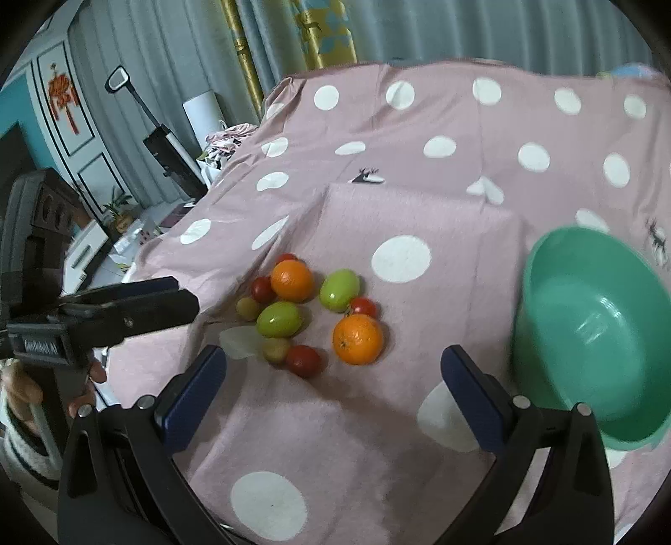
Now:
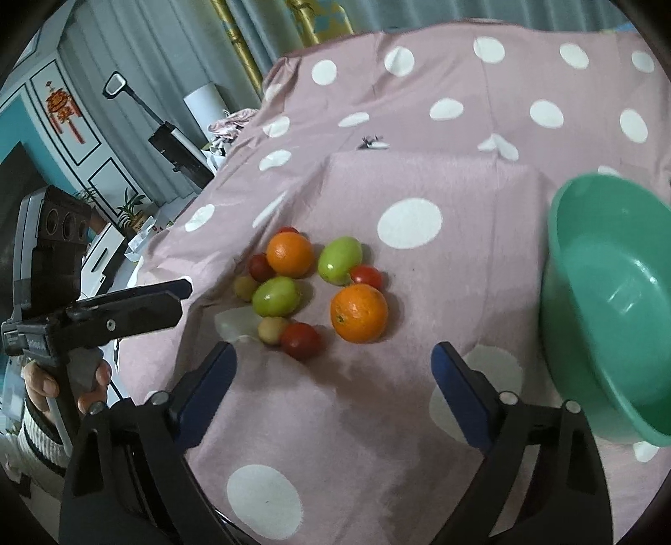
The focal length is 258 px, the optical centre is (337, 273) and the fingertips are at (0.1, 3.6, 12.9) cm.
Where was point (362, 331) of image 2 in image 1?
[362, 355]
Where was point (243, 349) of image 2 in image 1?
[251, 366]
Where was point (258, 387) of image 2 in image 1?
[266, 402]
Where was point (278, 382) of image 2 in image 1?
[285, 398]
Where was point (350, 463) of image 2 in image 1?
[350, 468]
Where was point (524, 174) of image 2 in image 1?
[508, 220]
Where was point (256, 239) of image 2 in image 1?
[258, 262]
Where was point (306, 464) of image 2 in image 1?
[310, 470]
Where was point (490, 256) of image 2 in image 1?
[471, 294]
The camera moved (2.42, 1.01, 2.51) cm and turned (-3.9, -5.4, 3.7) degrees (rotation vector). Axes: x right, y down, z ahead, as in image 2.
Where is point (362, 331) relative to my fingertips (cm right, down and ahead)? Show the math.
In image 1: (362, 355)
Lens distortion: small
Without the rotation = (362, 355) rotated by (3.9, 5.4, -3.7) degrees = (391, 335)
Shift in x = 391 - 362 = 29 px
Pixels from centre = 391 - 337 = 54 px
Depth = (focal length * move right - pixels from centre * move ahead) / shift = (258 * 2.42 - 54 * 2.51) / 29 = (624.36 - 135.54) / 29 = 488.82 / 29 = 16.9 cm
Right of the camera = (x - centre x) * depth / focal length = (362 - 337) * 16.9 / 258 = 1.6 cm
Down from the camera = (y - centre y) * depth / focal length = (331 - 273) * 16.9 / 258 = 3.8 cm
Offset = (right, down, depth) - fingertips = (1.6, 3.8, 16.9) - (0.1, 3.6, 12.9) = (1.5, 0.2, 4.0) cm
Between the fingers? no
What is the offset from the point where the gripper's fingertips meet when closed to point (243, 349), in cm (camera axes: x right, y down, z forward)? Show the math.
In image 1: (251, 366)
Lens distortion: small
Without the rotation = (251, 366) rotated by (3.9, 5.4, -3.7) degrees = (284, 349)
Shift in x = 284 - 243 = 41 px
Pixels from centre = 284 - 337 = -53 px
Depth = (focal length * move right - pixels from centre * move ahead) / shift = (258 * 2.42 - (-53) * 2.51) / 41 = (624.36 - (-133.03)) / 41 = 757.39 / 41 = 18.5 cm
Right of the camera ≈ -7.3 cm
Down from the camera ≈ 5.9 cm
Offset = (right, down, depth) - fingertips = (-7.3, 5.9, 18.5) - (0.1, 3.6, 12.9) = (-7.4, 2.3, 5.6) cm
Between the fingers? no
